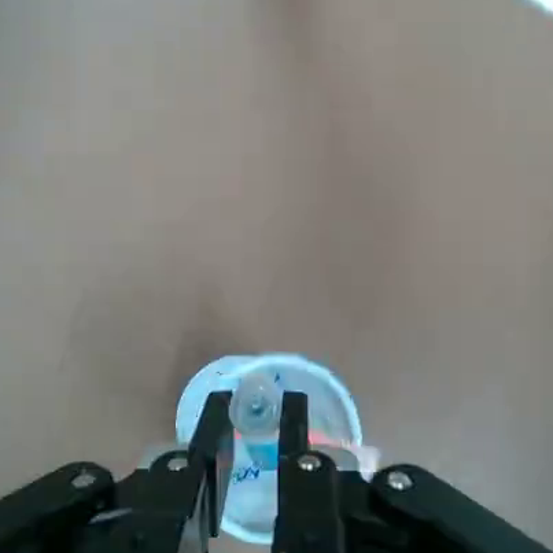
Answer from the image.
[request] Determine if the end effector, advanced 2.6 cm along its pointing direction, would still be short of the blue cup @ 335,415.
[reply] Yes
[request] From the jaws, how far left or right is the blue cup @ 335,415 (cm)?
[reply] Right 2.7 cm
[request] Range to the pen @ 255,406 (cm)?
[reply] Approx. 15.3 cm
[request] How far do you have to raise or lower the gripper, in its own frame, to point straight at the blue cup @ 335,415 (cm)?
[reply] Down 2.5 cm
